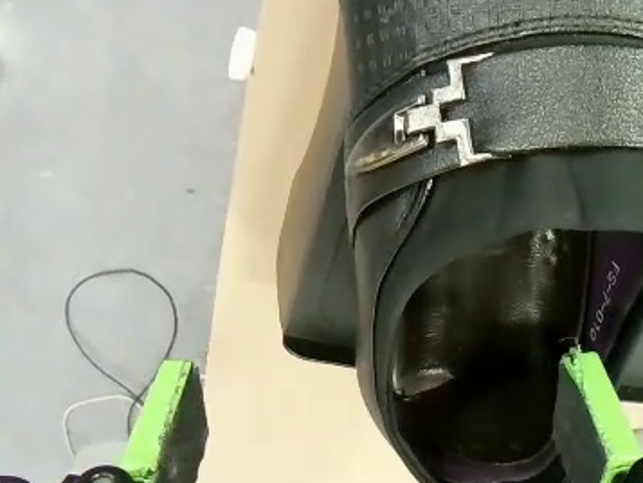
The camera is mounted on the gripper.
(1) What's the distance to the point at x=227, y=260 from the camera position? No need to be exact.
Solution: about 0.31m
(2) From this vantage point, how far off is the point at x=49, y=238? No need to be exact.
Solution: about 1.19m
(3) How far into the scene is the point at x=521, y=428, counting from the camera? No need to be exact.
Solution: about 0.18m
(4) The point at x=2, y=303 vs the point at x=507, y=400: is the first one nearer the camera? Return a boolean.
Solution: false
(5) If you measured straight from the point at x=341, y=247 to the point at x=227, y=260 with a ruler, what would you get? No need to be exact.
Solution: about 0.09m
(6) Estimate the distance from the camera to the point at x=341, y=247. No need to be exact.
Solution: about 0.23m
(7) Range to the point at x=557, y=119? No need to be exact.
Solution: about 0.12m
